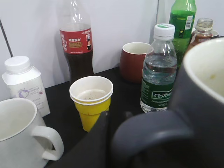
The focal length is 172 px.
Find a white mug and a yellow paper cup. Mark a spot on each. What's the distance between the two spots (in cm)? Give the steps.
White mug: at (21, 136), depth ≈ 20.3 cm
Yellow paper cup: at (91, 101), depth ≈ 24.8 cm
Offset across the image ≈ 8.5 cm
Depth offset = 24.8 − 20.3 = 4.5 cm
Distance = √(offset across the image² + depth offset²) = √(8.5² + 4.5²) = 9.6 cm
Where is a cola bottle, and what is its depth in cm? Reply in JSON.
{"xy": [76, 46], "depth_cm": 31.3}
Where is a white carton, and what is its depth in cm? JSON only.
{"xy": [24, 84], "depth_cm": 28.4}
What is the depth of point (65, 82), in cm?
43.1
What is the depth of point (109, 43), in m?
0.446
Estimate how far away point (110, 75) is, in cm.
44.8
